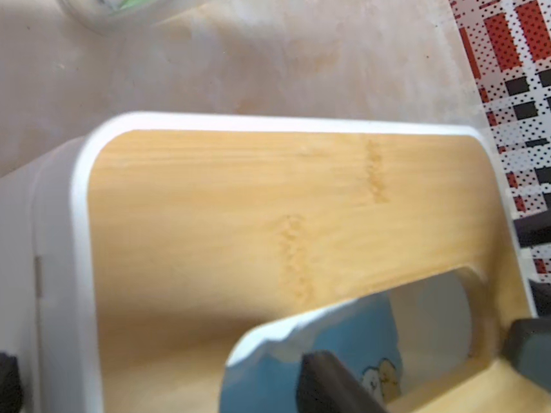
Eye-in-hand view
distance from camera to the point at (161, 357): 8.9 cm
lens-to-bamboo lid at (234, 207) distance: 10.7 cm
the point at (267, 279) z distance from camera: 11.3 cm
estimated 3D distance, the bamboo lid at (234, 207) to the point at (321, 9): 27.5 cm
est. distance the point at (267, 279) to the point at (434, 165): 8.9 cm
